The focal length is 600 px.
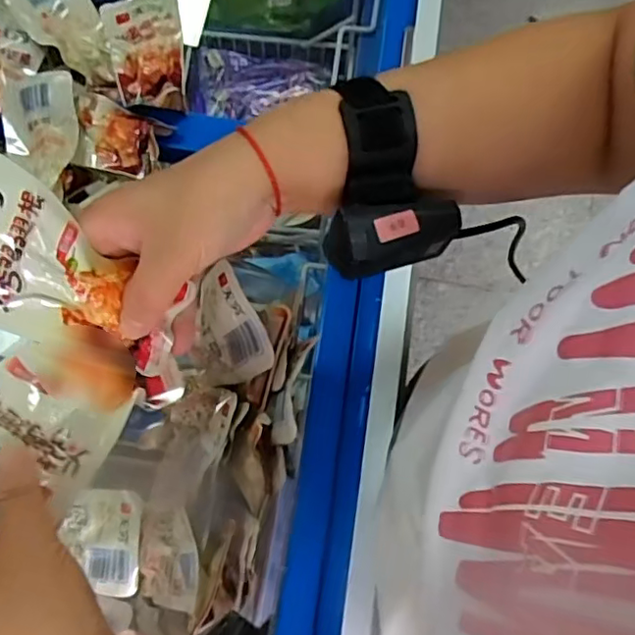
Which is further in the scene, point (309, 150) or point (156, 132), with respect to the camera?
point (156, 132)

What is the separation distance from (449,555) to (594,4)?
6.117 ft

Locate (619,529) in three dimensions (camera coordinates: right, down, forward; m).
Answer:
(0.089, 0.063, 0.179)

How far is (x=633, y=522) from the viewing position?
0.581ft

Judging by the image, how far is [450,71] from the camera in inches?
13.07

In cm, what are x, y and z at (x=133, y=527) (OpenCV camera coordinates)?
(-14.1, 16.2, 43.6)

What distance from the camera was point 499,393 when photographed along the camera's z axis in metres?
0.242

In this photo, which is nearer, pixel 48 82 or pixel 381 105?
pixel 381 105

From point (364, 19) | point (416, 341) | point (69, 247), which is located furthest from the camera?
point (416, 341)

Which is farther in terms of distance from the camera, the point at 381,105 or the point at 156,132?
the point at 156,132

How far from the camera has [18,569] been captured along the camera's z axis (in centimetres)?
23.2

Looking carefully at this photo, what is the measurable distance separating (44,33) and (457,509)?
558 mm

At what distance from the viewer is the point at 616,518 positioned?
0.182 m

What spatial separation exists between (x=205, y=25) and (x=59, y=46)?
267 millimetres

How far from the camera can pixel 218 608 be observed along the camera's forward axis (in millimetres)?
373

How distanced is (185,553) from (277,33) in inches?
26.52

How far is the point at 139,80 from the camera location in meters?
0.546

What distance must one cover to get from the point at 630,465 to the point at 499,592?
0.064 metres

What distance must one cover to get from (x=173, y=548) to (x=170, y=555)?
10 millimetres

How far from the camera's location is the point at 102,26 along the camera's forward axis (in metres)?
0.582

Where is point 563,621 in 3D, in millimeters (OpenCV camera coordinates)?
(74, 91, 177)

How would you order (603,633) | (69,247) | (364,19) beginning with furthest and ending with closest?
(364,19) → (69,247) → (603,633)

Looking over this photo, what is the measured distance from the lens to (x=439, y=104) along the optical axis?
32.6cm
